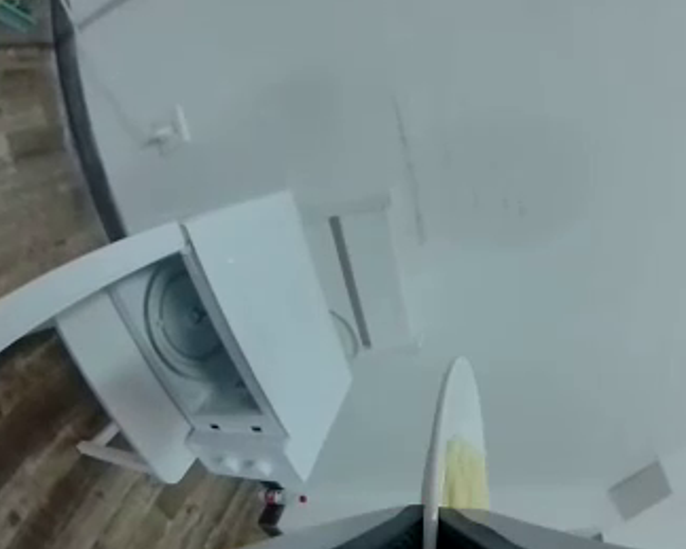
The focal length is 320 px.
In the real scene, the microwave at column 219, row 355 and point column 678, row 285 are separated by 1.02m, point to point.
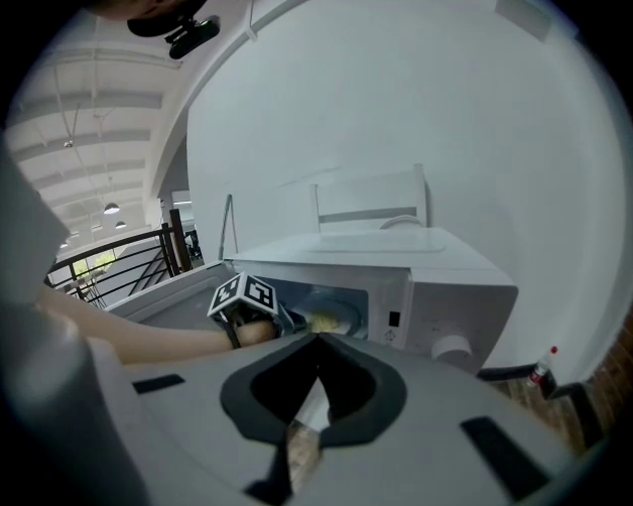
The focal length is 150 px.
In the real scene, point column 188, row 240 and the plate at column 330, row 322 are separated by 6.46m, point to point.
